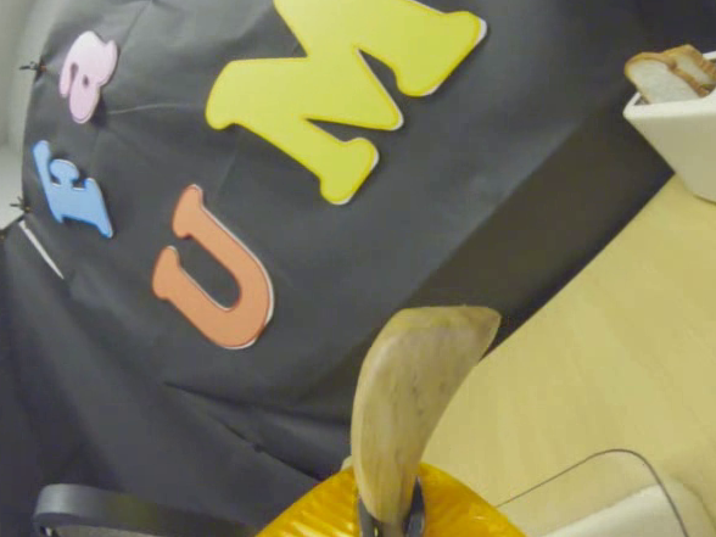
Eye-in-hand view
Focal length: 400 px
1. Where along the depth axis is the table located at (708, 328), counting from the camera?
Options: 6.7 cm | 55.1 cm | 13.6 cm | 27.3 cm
27.3 cm
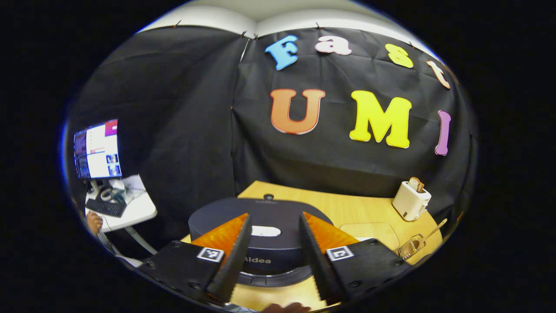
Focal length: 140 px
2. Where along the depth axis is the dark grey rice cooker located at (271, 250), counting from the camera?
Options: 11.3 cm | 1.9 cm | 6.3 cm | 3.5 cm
11.3 cm
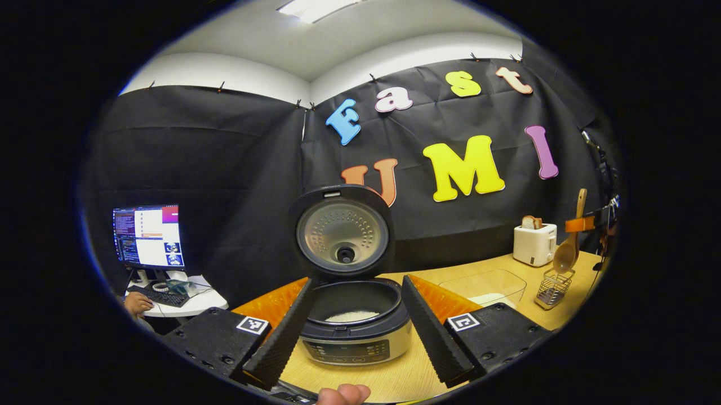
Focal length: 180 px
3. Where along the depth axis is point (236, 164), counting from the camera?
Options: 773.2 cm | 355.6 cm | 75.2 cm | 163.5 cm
75.2 cm
